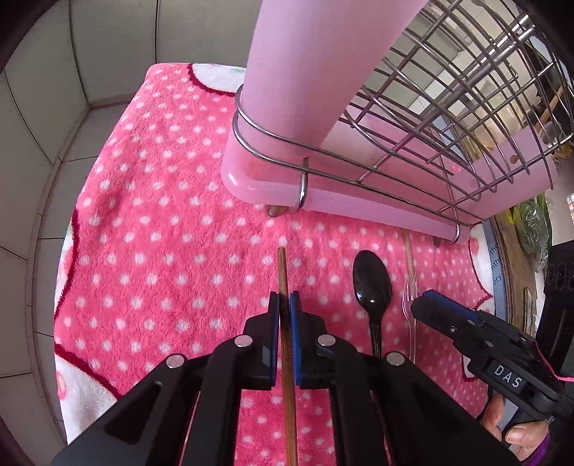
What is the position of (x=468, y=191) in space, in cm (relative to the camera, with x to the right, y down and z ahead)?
(18.0, -5.1, 15.7)

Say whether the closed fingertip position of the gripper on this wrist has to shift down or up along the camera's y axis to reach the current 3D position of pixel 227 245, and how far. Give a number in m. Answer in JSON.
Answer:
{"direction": "up", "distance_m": 0.033}

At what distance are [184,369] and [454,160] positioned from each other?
16.9 centimetres

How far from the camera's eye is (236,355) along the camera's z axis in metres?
0.07

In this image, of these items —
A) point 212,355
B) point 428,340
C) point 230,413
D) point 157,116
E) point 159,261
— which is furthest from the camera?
point 428,340

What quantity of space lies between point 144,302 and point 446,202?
233 mm

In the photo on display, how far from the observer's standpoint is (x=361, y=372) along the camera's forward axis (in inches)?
2.45

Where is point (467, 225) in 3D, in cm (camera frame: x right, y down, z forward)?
(19.5, -1.9, 17.6)

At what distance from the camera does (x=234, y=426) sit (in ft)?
0.15

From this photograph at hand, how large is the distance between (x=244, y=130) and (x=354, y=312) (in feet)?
0.47

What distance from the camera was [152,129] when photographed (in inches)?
5.58

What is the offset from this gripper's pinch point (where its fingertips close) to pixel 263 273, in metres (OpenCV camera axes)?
(-0.014, -0.015, 0.012)

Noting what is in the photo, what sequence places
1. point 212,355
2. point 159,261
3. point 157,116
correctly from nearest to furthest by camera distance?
point 212,355 < point 159,261 < point 157,116

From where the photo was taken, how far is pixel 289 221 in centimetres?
16.1

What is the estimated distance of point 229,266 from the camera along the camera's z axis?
5.42 inches

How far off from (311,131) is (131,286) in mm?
139

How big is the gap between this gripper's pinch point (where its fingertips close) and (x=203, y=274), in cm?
5.3

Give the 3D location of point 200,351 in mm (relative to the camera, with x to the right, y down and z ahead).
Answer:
(-51, 65, 115)

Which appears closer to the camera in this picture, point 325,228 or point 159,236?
point 159,236

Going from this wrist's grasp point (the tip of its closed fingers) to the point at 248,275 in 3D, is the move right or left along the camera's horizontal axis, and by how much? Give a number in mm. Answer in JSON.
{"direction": "left", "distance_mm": 23}

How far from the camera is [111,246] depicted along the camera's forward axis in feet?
0.37

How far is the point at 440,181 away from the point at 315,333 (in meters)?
0.21

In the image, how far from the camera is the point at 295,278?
14.9 cm

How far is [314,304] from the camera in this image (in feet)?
0.48

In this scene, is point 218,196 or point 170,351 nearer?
point 170,351

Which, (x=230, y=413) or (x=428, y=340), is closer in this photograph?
(x=230, y=413)

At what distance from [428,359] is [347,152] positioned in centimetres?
20.7
